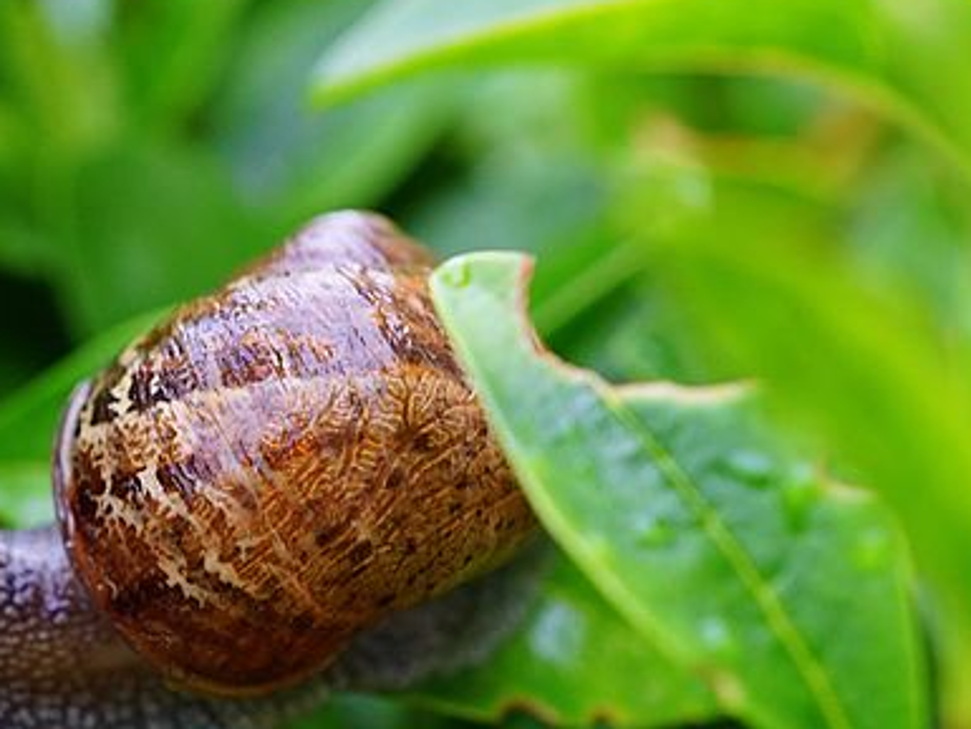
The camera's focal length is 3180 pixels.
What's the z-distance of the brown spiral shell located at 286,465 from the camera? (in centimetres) ~20.2 cm
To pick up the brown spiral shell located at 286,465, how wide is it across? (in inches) ~1.1 in
